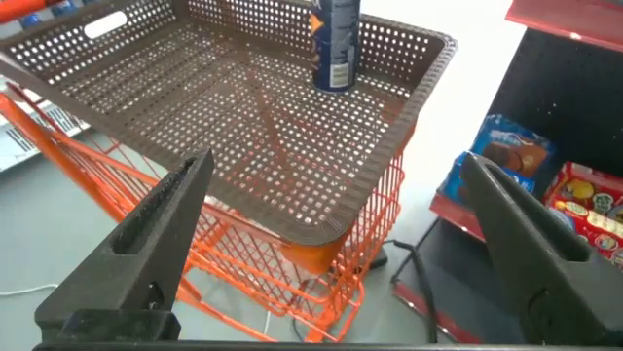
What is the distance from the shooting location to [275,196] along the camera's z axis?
1.173 feet

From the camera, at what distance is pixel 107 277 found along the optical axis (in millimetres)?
72

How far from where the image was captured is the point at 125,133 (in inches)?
13.66

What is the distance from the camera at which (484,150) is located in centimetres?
71.9

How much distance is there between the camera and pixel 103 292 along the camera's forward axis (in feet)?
0.224
